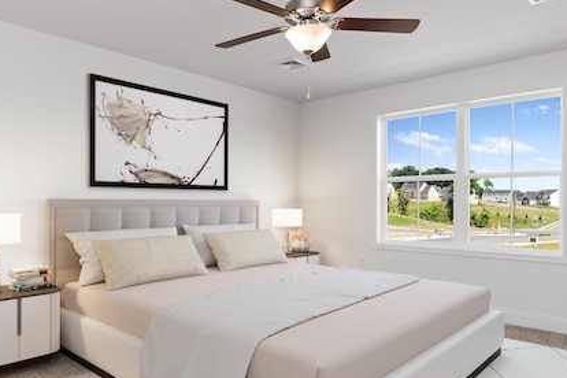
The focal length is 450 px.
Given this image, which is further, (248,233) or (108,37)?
(248,233)

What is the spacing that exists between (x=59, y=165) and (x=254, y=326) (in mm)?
2428

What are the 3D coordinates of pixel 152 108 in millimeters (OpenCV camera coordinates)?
(-1284, -779, 4308)

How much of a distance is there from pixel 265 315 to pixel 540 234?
3368 millimetres

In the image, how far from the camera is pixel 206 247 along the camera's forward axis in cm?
420

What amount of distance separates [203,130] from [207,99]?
362 mm

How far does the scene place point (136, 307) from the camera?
8.89 ft

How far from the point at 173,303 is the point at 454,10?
276cm

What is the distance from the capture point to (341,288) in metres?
3.12

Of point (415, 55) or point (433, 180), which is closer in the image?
point (415, 55)

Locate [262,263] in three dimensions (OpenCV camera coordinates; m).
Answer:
(-0.21, 0.71, 4.19)

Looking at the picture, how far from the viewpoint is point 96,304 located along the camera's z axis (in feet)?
9.92

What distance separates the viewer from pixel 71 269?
3552mm

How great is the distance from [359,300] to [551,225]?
2651mm

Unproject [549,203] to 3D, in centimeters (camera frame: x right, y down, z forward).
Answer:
(255, 15, 447)

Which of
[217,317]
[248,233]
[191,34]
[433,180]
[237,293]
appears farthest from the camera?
[433,180]

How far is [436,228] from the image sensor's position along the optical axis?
16.9 ft

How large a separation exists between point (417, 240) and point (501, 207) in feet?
3.12

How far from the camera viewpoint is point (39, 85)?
11.6 ft

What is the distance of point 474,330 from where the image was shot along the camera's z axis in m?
3.04

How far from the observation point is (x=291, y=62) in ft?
13.8

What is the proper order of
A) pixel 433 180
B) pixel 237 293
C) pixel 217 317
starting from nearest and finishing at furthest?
pixel 217 317, pixel 237 293, pixel 433 180

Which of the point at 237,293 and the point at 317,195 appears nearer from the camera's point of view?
the point at 237,293
